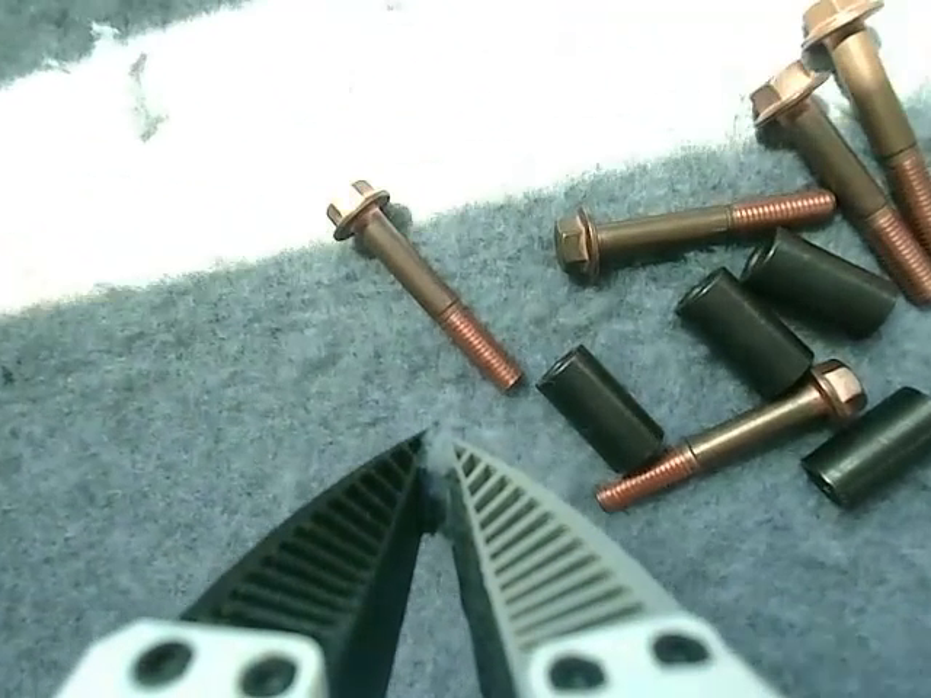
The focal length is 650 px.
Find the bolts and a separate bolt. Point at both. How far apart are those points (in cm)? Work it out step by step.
Bolts: at (691, 230), depth ≈ 18.1 cm
Separate bolt: at (422, 301), depth ≈ 19.0 cm
Difference in the image plane ≈ 7.7 cm
Depth difference = 19.0 - 18.1 = 0.9 cm
Distance = √(difference in the image plane² + depth difference²) = √(7.7² + 0.9²) = 7.8 cm
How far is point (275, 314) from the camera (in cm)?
20.4
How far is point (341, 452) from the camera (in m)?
0.201
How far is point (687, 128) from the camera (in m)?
0.188
